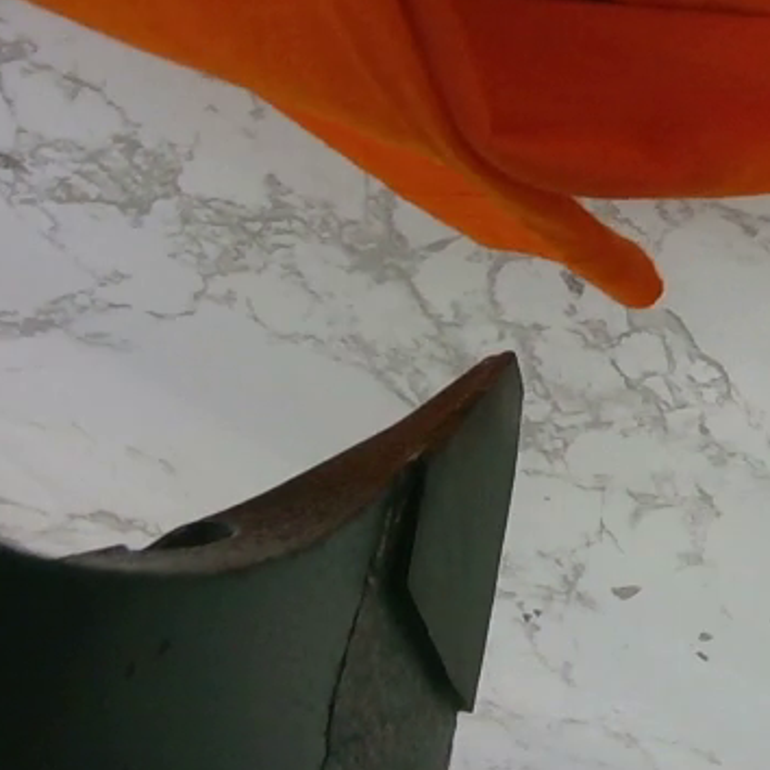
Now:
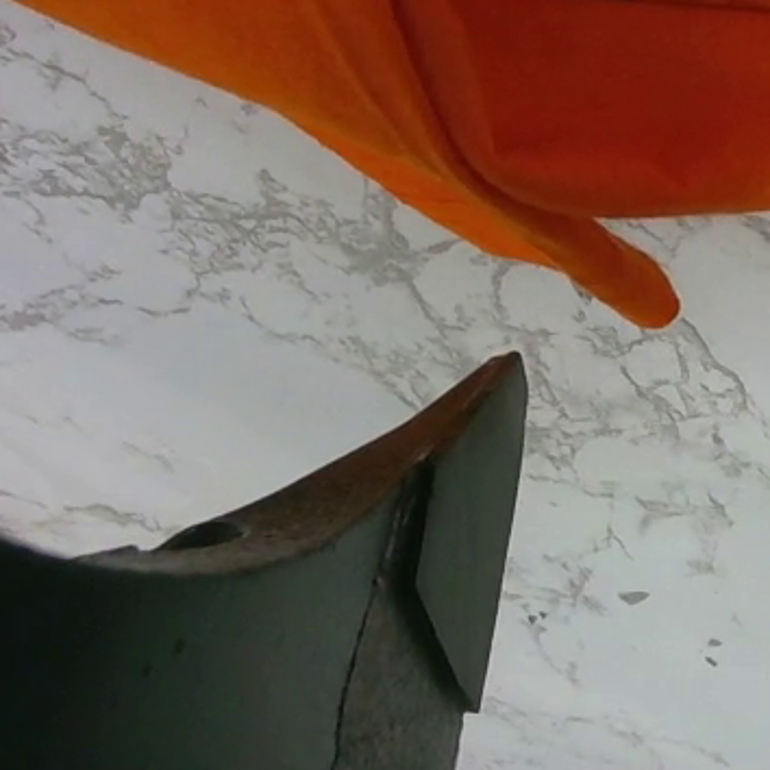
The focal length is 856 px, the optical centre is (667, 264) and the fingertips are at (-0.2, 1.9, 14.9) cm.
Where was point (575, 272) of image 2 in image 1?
[566, 253]
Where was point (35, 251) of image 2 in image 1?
[48, 257]
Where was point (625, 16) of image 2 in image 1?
[609, 17]
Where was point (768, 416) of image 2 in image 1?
[752, 405]
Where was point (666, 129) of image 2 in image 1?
[650, 118]
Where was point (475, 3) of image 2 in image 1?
[471, 5]
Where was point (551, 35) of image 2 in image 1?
[542, 34]
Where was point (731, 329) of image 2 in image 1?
[715, 320]
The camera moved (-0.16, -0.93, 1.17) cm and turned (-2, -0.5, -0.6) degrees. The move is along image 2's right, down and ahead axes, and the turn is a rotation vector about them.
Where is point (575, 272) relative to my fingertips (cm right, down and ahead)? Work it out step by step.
Same point in image 1: (566, 253)
Lens distortion: small
Corrected for the turn = (566, 253) rotated by (2, 0.5, 0.6) degrees = (574, 222)
Disparity in y = 222 - 272 = -50 px
Pixels from centre = 222 - 264 = -42 px
Depth = (focal length × move down - pixels from centre × move ahead) / disparity = (856 × (-0.93) - (-42) × 1.17) / (-50) = (-796.08 - (-49.14)) / (-50) = -746.94 / (-50) = 14.9 cm
Right of the camera = (x - centre x) × depth / focal length = (575 - 667) × 14.9 / 856 = -1.6 cm
Down from the camera = (y - centre y) × depth / focal length = (272 - 264) × 14.9 / 856 = 0.1 cm
Offset = (right, down, depth) - fingertips = (-1.6, 0.1, 14.9) - (-0.2, 1.9, 14.9) = (-1.4, -1.8, 0.0) cm
Between the fingers? maybe
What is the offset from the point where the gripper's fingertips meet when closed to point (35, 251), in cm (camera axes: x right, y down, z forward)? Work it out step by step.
Same point in image 1: (48, 257)
Lens distortion: small
Corrected for the turn = (48, 257) rotated by (2, 0.5, 0.6) degrees = (59, 221)
Disparity in y = 221 - 251 = -30 px
Pixels from centre = 221 - 264 = -43 px
Depth = (focal length × move down - pixels from centre × move ahead) / disparity = (856 × (-0.93) - (-43) × 1.17) / (-30) = (-796.08 - (-50.31)) / (-30) = -745.77 / (-30) = 24.9 cm
Right of the camera ≈ -18.7 cm
Down from the camera ≈ -0.4 cm
Offset = (right, down, depth) - fingertips = (-18.7, -0.4, 24.9) - (-0.2, 1.9, 14.9) = (-18.5, -2.3, 10.0) cm
Between the fingers? no
